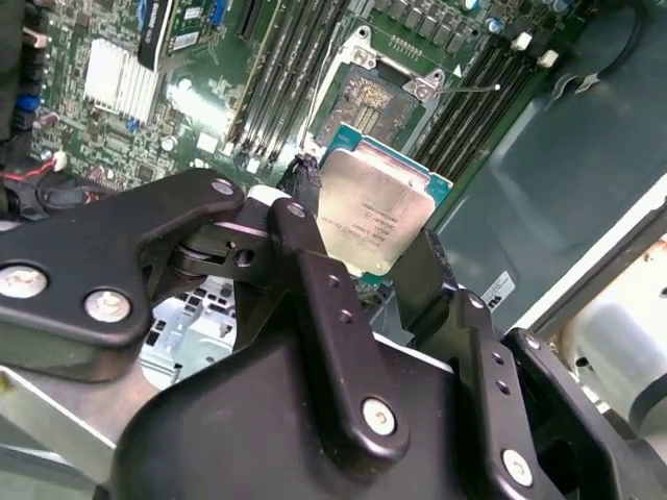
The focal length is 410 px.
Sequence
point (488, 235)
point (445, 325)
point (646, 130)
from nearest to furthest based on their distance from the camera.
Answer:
point (445, 325) → point (646, 130) → point (488, 235)

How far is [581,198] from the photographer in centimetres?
19.8

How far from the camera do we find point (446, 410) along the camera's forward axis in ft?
0.274

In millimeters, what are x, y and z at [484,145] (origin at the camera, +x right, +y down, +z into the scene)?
(108, -72, 293)

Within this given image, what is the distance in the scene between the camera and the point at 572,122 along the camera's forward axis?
0.758 ft

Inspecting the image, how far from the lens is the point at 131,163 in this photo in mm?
313

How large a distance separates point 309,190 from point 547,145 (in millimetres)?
179

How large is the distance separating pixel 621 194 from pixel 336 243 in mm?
125

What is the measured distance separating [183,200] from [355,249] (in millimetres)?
78

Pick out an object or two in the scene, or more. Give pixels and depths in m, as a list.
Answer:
- small square silvery cpu (375, 208): 0.150 m

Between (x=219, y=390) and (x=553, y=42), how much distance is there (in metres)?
0.290

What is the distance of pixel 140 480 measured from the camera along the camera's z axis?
0.161ft

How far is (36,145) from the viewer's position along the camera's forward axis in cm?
30.9

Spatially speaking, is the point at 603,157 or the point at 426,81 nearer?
the point at 603,157

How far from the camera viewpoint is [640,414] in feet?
1.033

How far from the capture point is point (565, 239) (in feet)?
0.639

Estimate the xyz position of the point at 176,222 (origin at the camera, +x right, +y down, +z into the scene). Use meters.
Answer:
(-0.033, -0.005, 0.089)

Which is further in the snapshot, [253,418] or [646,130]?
[646,130]
